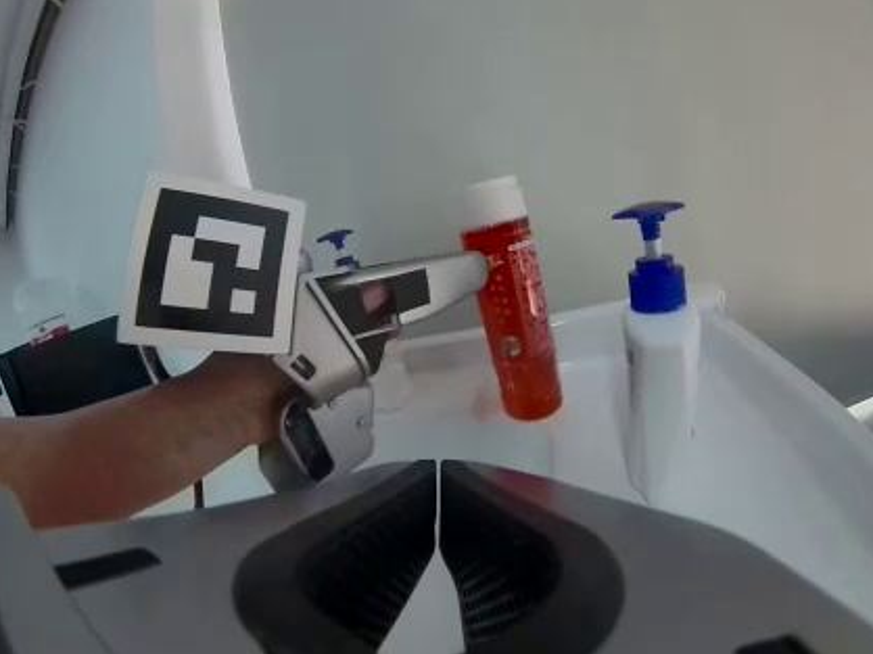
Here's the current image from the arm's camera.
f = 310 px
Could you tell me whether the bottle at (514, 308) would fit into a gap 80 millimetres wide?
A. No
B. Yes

B

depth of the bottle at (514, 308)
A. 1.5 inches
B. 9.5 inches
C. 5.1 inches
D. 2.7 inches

B

